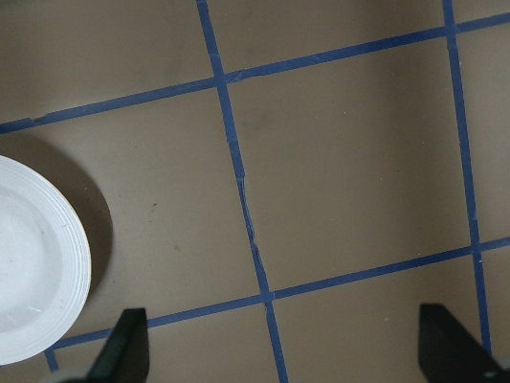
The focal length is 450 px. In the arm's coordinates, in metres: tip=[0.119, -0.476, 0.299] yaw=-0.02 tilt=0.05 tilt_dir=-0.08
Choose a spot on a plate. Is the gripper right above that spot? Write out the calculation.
Plate: at (16, 267)
Spot straight below the gripper: (243, 177)
Gap right in the picture ≈ -0.237 m
Gap up in the picture ≈ -0.088 m
Picture right, in the arm's axes = (cos(yaw), sin(yaw)) = (cos(-0.02), sin(-0.02)) = (1.000, -0.020)
Picture up, in the arm's axes = (-sin(yaw), cos(yaw)) = (0.020, 1.000)
Move = gap right × picture right + gap up × picture up = -0.237 × (1.000, -0.020) + (-0.088) × (0.020, 1.000) = (-0.239, -0.083) m
Target = tip + move = (0.119, -0.476) + (-0.239, -0.083) = (-0.120, -0.559) m
Length of the move = √((-0.239)² + (-0.083)²) = 0.253 m
Lined up (within 0.02 m)? 0.253 ≥ 0.02, so no
